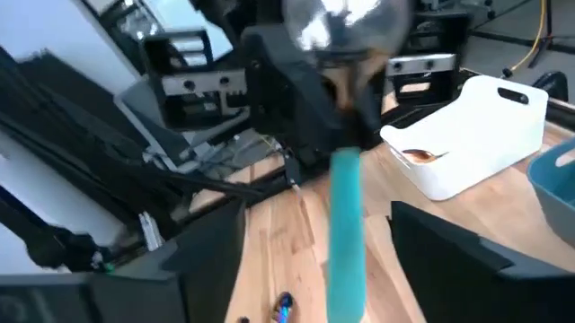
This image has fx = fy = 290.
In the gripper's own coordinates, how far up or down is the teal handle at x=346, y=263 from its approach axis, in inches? Down by 1.3 inches
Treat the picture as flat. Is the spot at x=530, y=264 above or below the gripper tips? Below
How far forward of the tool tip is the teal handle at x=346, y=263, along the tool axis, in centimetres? Roughly 1.0 centimetres
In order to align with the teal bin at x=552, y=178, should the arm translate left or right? Right
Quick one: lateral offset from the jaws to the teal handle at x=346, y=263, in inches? Right by 0.5 inches
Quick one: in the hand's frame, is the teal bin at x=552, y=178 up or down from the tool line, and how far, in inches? Down by 2.9 inches
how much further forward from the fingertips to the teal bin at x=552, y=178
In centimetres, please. Roughly 19.5 centimetres
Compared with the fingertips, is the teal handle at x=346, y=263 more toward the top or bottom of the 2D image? Bottom
